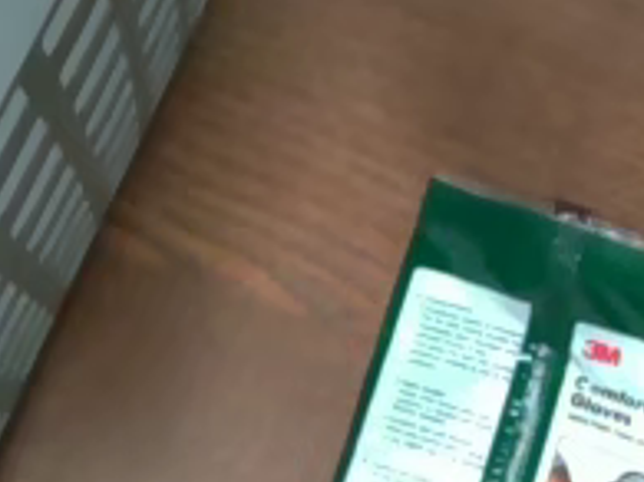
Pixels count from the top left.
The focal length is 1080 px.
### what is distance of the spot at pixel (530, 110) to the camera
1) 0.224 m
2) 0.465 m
2)

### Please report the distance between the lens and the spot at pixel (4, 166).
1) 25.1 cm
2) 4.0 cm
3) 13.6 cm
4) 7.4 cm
1)

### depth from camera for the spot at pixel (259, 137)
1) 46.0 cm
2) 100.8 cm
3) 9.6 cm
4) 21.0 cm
1)

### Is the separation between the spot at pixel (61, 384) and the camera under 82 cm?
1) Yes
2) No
1)

